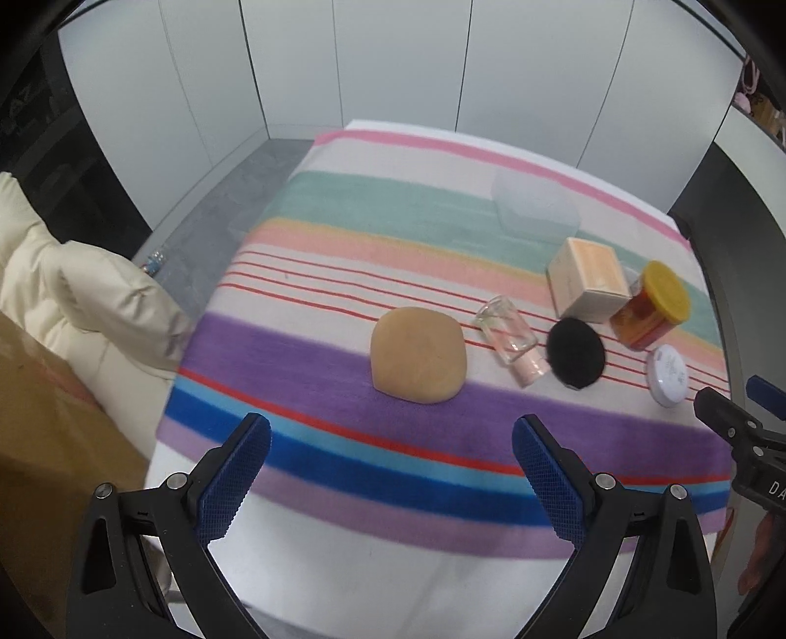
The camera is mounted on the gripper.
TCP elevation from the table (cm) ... 5.5
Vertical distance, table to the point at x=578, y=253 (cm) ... 4.4
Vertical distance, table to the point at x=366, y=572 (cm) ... 0.0
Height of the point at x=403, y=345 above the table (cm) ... 1.6
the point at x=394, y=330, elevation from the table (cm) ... 1.6
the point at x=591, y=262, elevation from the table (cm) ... 4.5
